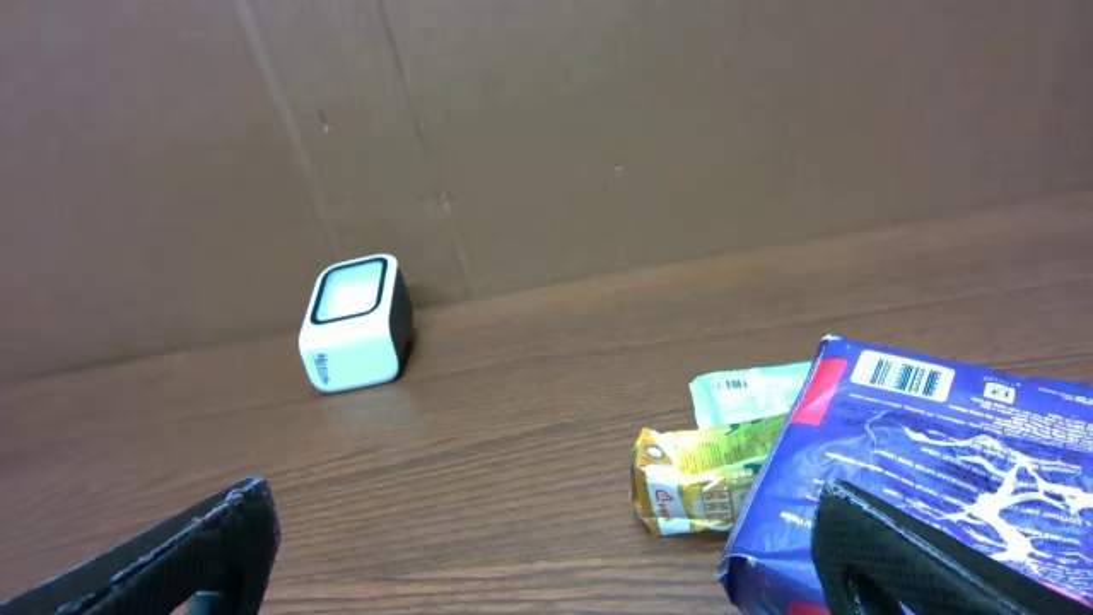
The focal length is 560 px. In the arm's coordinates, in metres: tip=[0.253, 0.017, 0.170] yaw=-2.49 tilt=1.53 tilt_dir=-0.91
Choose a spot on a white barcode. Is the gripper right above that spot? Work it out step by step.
White barcode: at (890, 373)
Going straight down, the gripper lands: below the image
Error right in the image ~ 0.125 m
Error up in the image ~ 0.116 m
Image right, in the arm's axes = (cos(yaw), sin(yaw)) = (cos(-2.49), sin(-2.49)) = (-0.795, -0.606)
Image up, in the arm's axes = (-sin(yaw), cos(yaw)) = (0.606, -0.795)
Move = error right * image right + error up * image up = 0.125 * (-0.795, -0.606) + 0.116 * (0.606, -0.795) = (-0.029, -0.168) m
New position = tip + move = (0.253, 0.017) + (-0.029, -0.168) = (0.224, -0.151) m
Length of the move = sqrt((-0.029)**2 + (-0.168)**2) = 0.170 m
Lined up (within 0.02 m)? 0.170 >= 0.02, so no
